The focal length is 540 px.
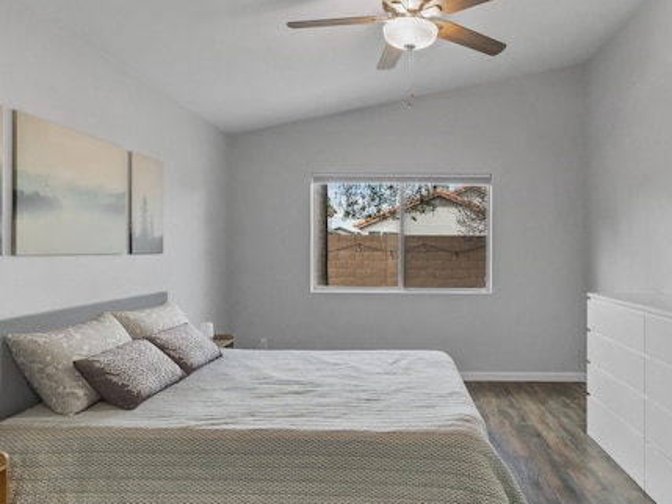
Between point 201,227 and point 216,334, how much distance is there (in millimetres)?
951

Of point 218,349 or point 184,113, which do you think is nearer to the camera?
point 218,349

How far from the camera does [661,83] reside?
3.41 meters

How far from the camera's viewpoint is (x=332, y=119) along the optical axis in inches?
205

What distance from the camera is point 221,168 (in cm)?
520

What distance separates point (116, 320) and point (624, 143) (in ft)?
12.3

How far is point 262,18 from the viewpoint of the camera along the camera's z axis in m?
3.04

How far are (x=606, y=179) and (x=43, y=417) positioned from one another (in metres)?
4.22

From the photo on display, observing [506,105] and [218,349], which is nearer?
[218,349]

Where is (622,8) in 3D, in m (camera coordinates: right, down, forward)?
(2.04, -1.74, 3.67)

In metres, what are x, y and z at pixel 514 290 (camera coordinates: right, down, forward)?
(1.70, 0.37, 4.99)

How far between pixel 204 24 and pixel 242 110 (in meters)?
1.60

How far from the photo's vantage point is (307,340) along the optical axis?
527cm

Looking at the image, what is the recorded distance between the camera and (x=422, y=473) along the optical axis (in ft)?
6.45

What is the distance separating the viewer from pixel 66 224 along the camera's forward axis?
2975 mm

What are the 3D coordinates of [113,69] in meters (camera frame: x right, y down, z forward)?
(-1.30, -1.08, 3.40)

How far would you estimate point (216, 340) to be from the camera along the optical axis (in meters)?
4.42

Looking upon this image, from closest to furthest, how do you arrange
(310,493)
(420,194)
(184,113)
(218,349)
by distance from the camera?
(310,493) < (218,349) < (184,113) < (420,194)

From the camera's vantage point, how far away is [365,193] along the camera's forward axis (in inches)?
210

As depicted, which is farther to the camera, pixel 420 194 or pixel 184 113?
pixel 420 194

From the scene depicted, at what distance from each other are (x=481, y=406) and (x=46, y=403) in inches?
119

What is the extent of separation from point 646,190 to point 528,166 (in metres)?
1.43

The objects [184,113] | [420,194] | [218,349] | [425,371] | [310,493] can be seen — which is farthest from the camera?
[420,194]
